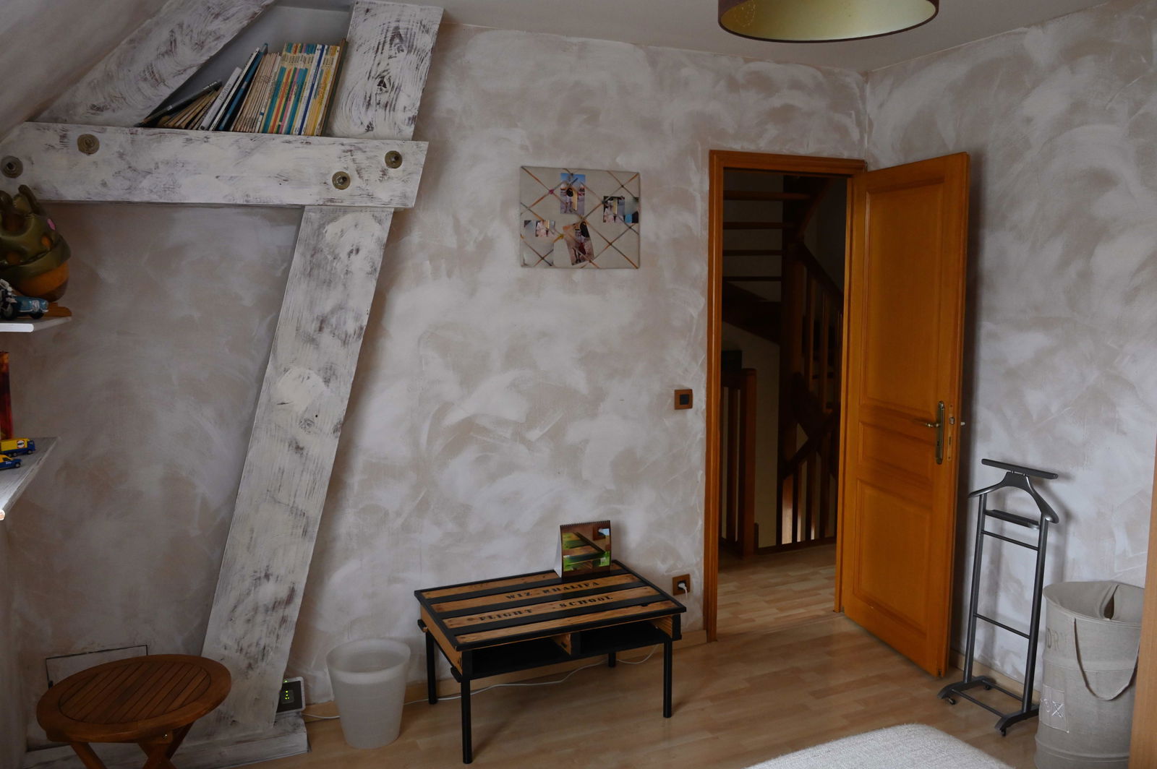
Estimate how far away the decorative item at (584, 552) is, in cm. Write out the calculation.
Edges: (584, 522), (584, 574)
Real span ~ 20.8 cm
Apparent span = 574 - 522 = 52 px
Focal length ~ 900 px
Depth = focal length * real span / apparent span = 900 * 20.8 / 52 = 360.0 cm
